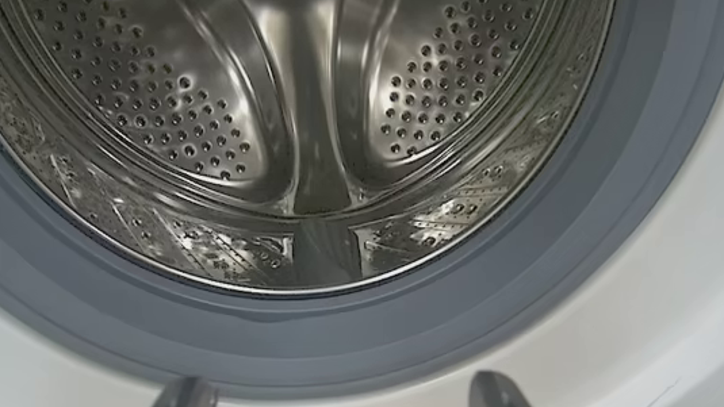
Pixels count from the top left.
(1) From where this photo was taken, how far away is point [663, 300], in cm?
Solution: Roughly 31.3 centimeters.
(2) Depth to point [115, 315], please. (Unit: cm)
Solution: Looks like 32.6 centimeters.
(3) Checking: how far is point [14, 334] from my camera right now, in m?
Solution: Approximately 0.308 meters.
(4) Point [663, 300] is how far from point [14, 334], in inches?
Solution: Just about 12.3 inches.
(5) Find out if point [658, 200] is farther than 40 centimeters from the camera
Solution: no
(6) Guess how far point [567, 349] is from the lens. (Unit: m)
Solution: Estimated at 0.327 meters.
